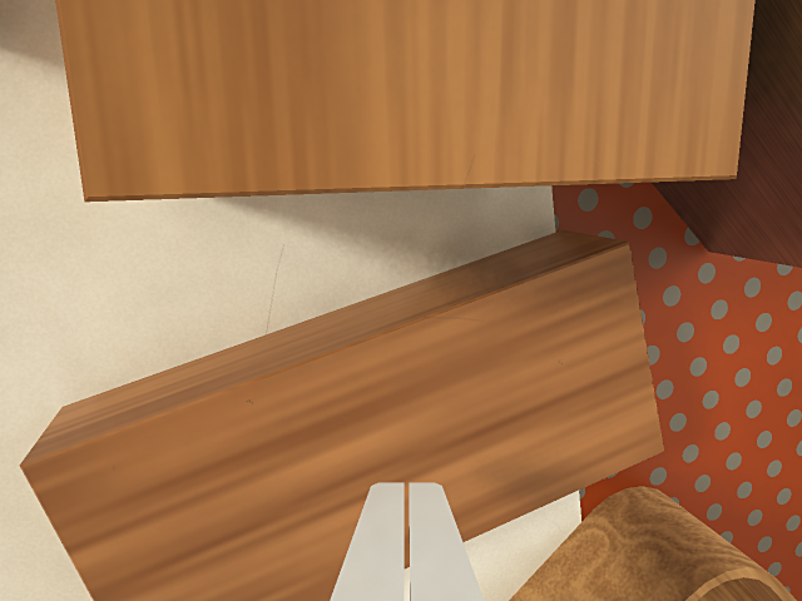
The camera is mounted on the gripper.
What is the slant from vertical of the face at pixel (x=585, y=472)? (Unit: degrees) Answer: 90 degrees
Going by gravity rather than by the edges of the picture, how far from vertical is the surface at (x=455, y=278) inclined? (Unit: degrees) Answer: 0 degrees
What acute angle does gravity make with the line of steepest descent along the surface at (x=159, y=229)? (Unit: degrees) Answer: 90 degrees
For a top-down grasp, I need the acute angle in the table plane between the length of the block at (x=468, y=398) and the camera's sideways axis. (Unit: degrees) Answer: 16 degrees
